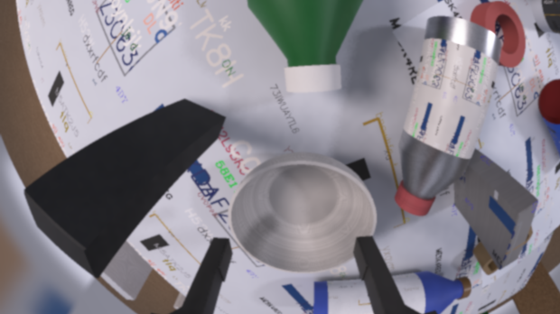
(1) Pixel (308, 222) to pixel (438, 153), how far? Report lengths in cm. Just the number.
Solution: 12.1
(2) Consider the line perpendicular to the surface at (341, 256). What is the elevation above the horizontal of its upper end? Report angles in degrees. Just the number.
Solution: 5
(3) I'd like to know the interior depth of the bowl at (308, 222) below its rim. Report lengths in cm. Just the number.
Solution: 3.8
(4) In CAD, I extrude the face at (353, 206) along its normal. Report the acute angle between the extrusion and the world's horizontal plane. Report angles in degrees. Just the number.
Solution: 42
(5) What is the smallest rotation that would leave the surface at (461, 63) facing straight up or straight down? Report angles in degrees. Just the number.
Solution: 34
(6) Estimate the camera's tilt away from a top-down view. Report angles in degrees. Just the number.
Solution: 25
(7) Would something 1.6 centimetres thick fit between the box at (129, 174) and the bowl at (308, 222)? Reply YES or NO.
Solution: YES.
